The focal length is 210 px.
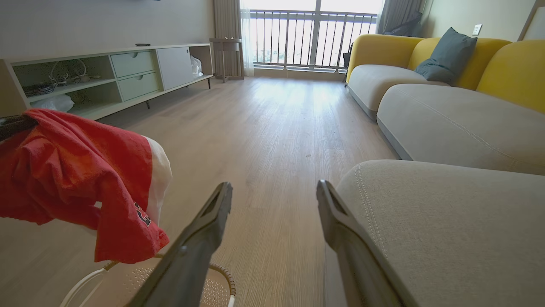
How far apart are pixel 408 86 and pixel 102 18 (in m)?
2.086

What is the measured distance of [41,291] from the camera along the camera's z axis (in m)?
0.512

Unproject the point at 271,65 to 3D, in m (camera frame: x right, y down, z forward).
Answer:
(-0.007, -1.401, 3.382)

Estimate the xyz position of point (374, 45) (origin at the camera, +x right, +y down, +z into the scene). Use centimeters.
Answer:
(110.4, -116.4, 225.3)

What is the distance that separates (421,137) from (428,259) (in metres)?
0.859

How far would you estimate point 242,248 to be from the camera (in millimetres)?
652

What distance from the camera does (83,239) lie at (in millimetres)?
659

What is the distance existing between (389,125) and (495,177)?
958 millimetres

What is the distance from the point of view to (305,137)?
53.63 inches

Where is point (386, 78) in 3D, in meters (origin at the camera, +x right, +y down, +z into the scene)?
(0.829, -0.544, 1.520)

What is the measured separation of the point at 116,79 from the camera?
1.277m

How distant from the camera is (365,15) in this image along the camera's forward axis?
2872 mm

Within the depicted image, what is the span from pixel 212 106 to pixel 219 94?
1.407 ft

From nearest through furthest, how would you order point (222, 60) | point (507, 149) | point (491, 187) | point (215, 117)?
point (491, 187) < point (507, 149) < point (215, 117) < point (222, 60)

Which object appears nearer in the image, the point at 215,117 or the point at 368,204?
the point at 368,204

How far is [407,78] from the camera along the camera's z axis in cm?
145.6

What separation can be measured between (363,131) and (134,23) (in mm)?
2014

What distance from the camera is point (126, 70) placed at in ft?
4.401

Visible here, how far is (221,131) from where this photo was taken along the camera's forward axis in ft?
4.625

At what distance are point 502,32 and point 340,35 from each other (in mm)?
1949

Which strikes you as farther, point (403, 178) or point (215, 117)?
point (215, 117)

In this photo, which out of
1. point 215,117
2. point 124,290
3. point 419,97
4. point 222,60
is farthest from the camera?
point 222,60

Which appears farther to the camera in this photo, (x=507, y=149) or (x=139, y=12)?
(x=139, y=12)
